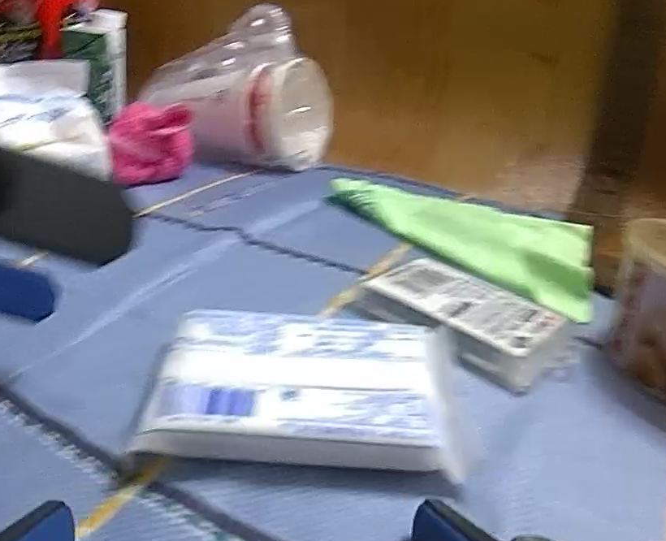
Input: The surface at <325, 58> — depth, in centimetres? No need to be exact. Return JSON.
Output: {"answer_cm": 52}
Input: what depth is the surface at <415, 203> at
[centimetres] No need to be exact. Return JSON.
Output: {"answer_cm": 37}
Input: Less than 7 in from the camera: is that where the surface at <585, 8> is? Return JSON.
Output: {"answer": false}
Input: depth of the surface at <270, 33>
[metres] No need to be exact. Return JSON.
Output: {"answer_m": 0.49}
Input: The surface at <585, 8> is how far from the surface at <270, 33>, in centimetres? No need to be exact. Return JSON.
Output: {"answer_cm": 26}
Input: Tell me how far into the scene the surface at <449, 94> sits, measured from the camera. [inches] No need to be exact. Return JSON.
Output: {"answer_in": 19}
